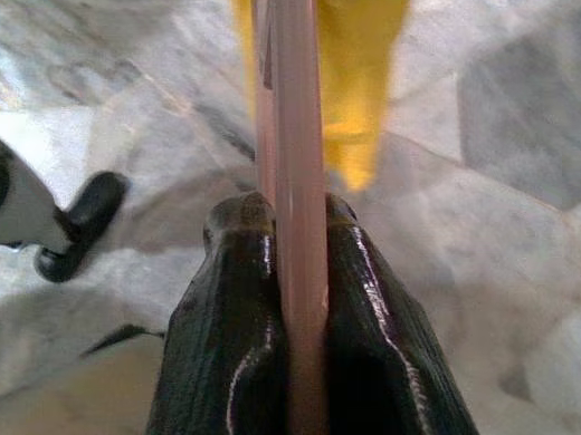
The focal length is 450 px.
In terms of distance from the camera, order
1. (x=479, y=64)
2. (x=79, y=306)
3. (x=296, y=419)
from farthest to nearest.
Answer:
(x=479, y=64) > (x=79, y=306) > (x=296, y=419)

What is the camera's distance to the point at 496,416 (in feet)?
2.430

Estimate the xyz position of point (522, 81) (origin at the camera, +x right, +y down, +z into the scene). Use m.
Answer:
(0.429, -0.251, 0.839)

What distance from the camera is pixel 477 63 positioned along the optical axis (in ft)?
2.741

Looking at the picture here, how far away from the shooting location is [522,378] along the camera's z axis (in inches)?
29.60

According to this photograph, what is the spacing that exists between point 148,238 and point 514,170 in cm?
63.9

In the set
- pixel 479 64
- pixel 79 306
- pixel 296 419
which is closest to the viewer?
pixel 296 419

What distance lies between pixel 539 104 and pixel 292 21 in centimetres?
90.8

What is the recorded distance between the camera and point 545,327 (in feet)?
2.512

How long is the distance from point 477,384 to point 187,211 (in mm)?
546

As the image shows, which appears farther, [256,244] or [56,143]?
[56,143]

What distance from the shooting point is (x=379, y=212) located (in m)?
0.769

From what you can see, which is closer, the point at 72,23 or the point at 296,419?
the point at 296,419

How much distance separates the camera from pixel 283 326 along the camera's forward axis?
6.1cm

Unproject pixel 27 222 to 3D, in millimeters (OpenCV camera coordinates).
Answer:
(-294, 6, 495)

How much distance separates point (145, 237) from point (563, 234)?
70.6 cm

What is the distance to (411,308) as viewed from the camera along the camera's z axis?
64 millimetres

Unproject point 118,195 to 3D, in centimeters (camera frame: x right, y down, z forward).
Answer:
(-27.6, -3.5, 71.7)

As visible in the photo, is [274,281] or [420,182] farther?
[420,182]

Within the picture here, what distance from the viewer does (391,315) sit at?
0.202 feet

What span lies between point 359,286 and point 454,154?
2.601ft

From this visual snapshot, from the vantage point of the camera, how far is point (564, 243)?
789 millimetres

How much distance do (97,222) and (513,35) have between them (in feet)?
2.692
